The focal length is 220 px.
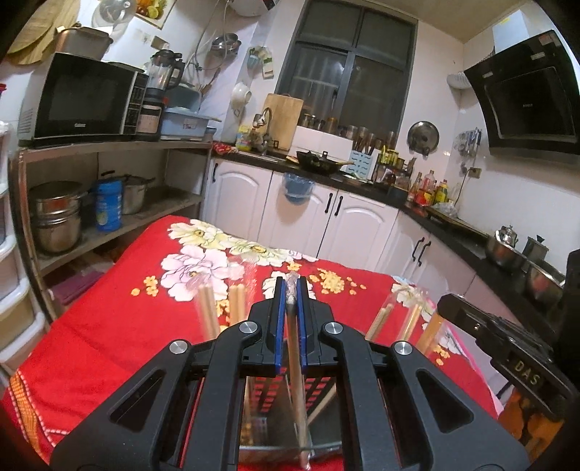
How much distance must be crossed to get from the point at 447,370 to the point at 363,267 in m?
1.164

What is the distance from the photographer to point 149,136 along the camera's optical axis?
0.754 meters

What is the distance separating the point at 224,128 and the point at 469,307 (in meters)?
1.788

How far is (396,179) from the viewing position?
5.235 ft

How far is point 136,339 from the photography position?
0.223 metres

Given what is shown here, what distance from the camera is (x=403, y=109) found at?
1.535 metres

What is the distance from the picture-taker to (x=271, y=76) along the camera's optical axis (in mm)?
1594

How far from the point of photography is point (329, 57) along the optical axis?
5.266ft

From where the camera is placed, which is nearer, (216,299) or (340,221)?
(216,299)

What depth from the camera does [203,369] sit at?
0.061 meters

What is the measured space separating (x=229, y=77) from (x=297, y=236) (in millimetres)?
1319

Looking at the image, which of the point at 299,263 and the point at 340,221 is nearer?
the point at 299,263

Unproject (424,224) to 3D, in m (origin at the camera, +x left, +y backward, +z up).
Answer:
(-0.636, -0.918, 0.035)

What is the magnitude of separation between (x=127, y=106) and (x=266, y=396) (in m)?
0.936

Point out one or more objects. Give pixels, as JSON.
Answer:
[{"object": "microwave", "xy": [79, 98]}, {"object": "perforated utensil holder", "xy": [275, 427]}]

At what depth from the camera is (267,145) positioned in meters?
1.662

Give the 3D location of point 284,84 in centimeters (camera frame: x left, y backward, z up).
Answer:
(4.5, -170.7, 132.1)

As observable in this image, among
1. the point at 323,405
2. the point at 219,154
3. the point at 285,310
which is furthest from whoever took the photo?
the point at 219,154
